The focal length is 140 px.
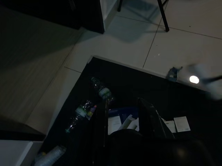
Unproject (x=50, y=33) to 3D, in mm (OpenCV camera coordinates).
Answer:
(-463, -381, 1080)

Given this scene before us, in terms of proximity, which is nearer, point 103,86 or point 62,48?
point 103,86

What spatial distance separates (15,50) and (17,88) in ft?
1.061

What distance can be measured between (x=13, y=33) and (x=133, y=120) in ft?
3.736

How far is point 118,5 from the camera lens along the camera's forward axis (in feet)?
3.573

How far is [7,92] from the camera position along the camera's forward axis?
0.904 metres

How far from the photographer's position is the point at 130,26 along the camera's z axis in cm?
102.6

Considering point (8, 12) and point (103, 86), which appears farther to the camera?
point (8, 12)

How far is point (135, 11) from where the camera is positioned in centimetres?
108.5

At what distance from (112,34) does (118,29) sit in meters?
0.060

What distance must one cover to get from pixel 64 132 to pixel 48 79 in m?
0.362

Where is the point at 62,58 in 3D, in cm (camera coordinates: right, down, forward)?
(-33.3, -17.0, 96.9)

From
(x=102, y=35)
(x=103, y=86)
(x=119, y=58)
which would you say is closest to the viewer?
(x=103, y=86)

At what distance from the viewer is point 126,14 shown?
1.081 m

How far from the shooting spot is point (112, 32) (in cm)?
101.9

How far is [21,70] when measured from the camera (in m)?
0.963

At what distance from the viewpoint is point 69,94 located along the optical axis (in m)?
0.843

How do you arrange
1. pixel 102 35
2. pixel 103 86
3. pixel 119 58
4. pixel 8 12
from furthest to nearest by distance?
pixel 8 12, pixel 102 35, pixel 119 58, pixel 103 86

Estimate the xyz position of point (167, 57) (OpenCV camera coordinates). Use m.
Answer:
(0.354, -0.165, 0.886)

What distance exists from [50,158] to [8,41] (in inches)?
37.55

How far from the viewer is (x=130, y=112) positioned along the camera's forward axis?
2.417ft

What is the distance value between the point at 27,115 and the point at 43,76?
0.257 meters

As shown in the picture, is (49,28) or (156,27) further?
(49,28)
